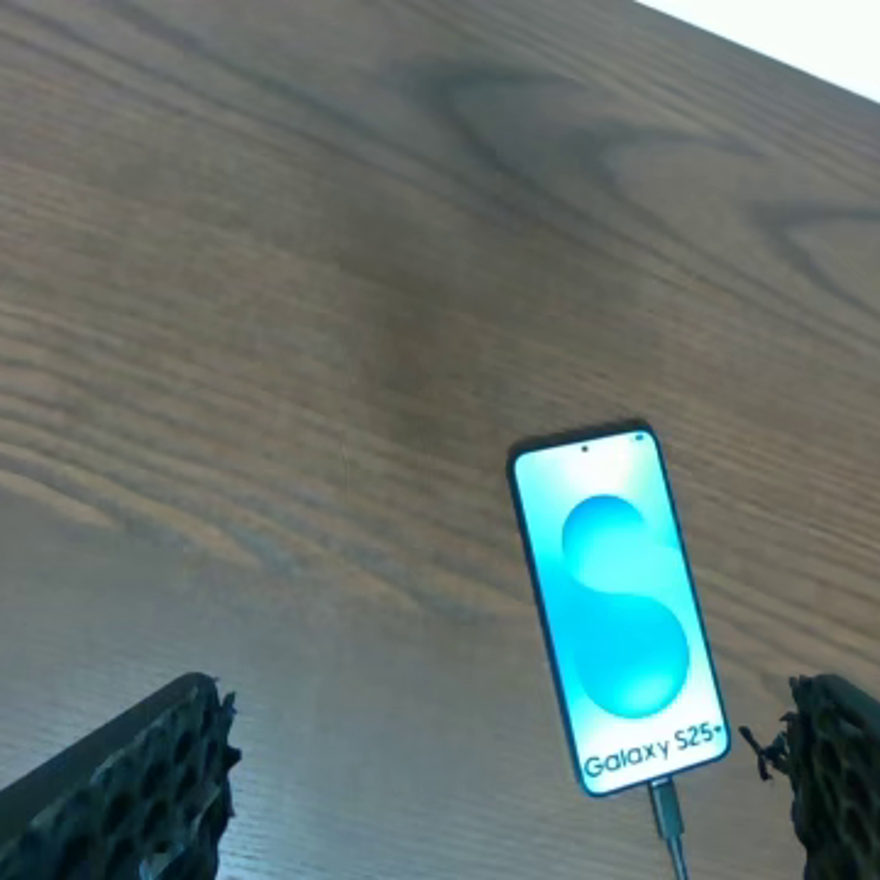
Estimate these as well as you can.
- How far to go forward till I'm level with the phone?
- About 21.1cm, forward only.
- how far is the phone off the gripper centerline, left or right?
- 5.7cm to the right, approximately.
